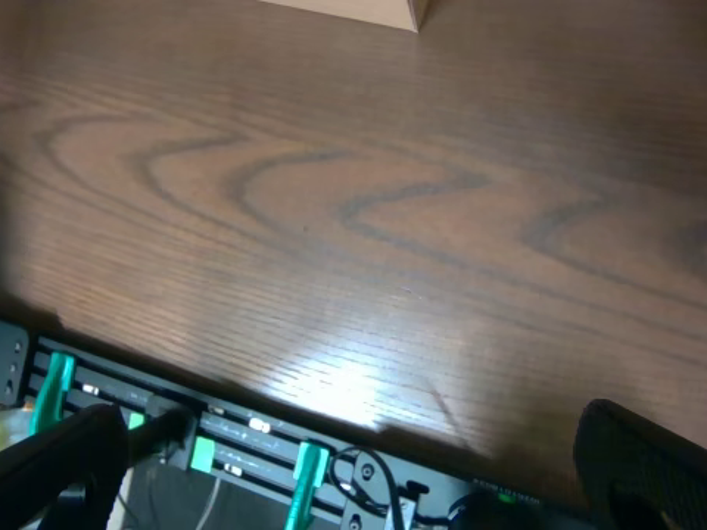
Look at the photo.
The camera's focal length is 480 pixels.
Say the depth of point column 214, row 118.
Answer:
Around 39.8 centimetres.
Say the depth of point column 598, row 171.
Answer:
Around 32.7 centimetres.
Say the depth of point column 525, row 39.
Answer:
Around 34.1 centimetres.
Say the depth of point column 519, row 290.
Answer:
Around 33.6 centimetres.
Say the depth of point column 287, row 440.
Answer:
Around 35.5 centimetres.
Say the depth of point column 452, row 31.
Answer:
Around 35.4 centimetres.
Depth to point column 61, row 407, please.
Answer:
Around 39.8 centimetres.
